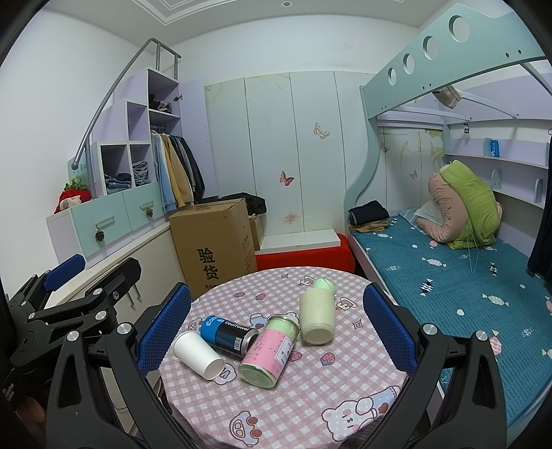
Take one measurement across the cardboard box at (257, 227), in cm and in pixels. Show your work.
Real span: about 29.1 cm
Opposite edges: (257, 215), (257, 250)
Span in the image = 250 - 215 = 35 px
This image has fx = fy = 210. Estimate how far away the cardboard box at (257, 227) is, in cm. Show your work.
Depth = focal length * real span / span in the image = 210 * 29.1 / 35 = 174.6 cm
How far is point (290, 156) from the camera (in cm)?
175.5
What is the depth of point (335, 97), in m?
1.56
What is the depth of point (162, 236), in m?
1.17
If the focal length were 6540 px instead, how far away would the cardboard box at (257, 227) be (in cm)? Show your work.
Depth = focal length * real span / span in the image = 6540 * 29.1 / 35 = 5437.5 cm
